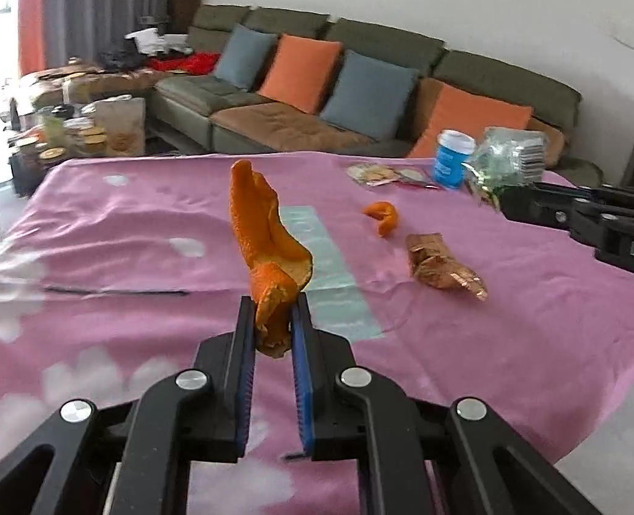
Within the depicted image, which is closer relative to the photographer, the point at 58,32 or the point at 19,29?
the point at 19,29

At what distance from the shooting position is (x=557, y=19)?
1196 mm

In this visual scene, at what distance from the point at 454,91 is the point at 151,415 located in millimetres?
1652

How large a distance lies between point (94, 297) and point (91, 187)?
0.611 ft

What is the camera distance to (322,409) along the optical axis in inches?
3.06

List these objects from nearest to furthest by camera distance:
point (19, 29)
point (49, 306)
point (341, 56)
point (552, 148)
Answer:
1. point (49, 306)
2. point (552, 148)
3. point (341, 56)
4. point (19, 29)

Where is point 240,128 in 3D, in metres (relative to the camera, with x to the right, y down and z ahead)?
(-0.339, -0.580, 1.600)

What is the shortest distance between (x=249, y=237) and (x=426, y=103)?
1.622 metres

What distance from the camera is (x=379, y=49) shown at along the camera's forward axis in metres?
1.688

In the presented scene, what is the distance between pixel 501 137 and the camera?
7.43 inches

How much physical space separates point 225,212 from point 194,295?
128mm

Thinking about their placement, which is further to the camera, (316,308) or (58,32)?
(58,32)

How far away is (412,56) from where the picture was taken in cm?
160.7

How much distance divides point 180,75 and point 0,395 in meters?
2.430

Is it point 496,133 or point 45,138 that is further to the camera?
point 45,138

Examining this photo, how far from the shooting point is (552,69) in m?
1.328

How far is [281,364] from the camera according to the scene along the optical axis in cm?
24.8

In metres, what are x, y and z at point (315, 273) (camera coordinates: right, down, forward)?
(-0.001, 0.014, 0.336)

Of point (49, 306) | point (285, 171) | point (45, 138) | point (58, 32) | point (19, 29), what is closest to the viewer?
point (49, 306)

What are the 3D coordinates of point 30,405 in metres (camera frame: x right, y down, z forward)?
(-0.166, 0.098, 0.166)

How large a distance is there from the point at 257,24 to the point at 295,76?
2.359ft

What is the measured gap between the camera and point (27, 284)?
0.780 feet

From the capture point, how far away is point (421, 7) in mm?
1634
